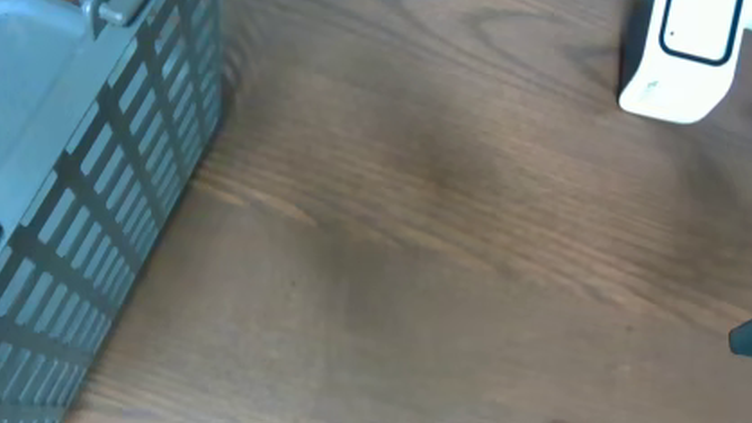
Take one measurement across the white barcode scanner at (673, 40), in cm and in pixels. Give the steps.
True size ≈ 10.3 cm
Edge pixels: (626, 30), (737, 54)
Apparent size = √((737 - 626)² + (54 - 30)²) = 114 px
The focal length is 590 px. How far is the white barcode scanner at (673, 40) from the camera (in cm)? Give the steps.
Distance = focal length · true size / apparent size = 590 · 10.3 / 114 = 53.3 cm
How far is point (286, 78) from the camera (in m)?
0.54
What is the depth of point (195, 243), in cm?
49.1
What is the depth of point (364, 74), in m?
0.56
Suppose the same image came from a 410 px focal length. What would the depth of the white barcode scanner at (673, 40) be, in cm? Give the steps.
Distance = focal length · true size / apparent size = 410 · 10.3 / 114 = 37.0 cm
